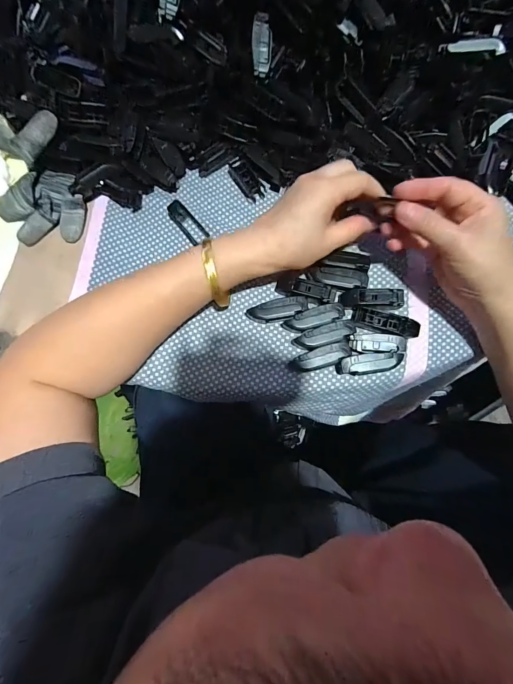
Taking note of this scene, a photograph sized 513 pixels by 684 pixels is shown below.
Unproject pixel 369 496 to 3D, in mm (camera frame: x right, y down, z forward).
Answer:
(160, 217, 465)

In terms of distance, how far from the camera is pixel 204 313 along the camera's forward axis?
315 millimetres

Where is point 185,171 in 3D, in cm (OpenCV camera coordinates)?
(-7.4, -18.0, 34.4)

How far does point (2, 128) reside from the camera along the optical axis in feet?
1.14

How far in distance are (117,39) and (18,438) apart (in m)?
0.34

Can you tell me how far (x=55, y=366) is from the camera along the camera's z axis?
0.26 m

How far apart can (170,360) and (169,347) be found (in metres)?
0.01

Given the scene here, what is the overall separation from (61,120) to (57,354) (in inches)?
9.20

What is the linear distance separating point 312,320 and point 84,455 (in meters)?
0.20

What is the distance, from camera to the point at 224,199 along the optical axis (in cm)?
33.8

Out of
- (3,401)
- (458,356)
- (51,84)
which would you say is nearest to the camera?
(3,401)

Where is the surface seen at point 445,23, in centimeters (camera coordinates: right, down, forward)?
(16.7, -28.2, 27.5)

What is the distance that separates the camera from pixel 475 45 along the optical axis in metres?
0.27

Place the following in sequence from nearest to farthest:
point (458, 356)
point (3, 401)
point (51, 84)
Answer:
point (3, 401) → point (458, 356) → point (51, 84)

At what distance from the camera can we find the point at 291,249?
10.13 inches

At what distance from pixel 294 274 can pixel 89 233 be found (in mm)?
210

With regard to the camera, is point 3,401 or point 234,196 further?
point 234,196

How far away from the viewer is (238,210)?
333 millimetres

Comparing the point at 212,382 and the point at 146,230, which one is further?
the point at 146,230

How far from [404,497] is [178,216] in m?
0.44

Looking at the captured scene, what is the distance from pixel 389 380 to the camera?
29.4 cm

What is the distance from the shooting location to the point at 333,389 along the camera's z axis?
29.5 centimetres
